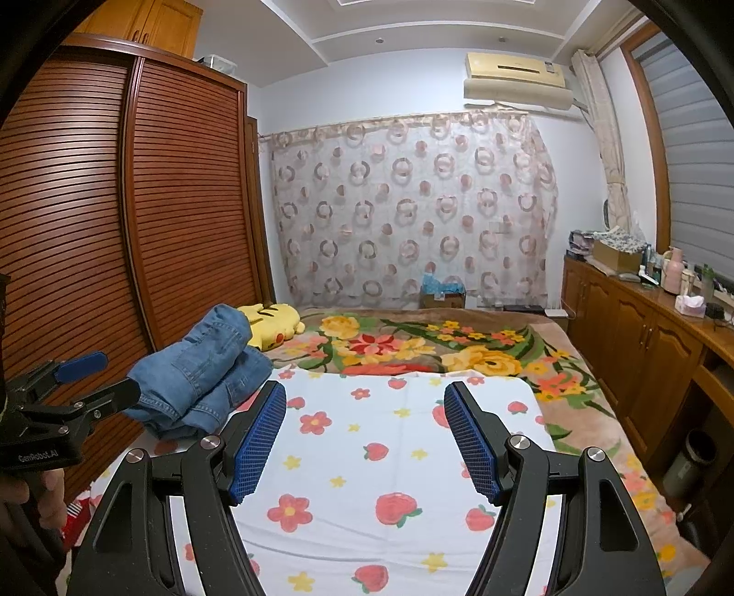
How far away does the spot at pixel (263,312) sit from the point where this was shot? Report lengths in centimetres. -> 127.0
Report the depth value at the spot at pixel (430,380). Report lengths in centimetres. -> 56.5
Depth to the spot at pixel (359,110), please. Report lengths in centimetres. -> 188.7
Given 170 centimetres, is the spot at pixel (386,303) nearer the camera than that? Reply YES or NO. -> NO
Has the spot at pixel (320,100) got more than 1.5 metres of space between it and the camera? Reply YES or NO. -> YES
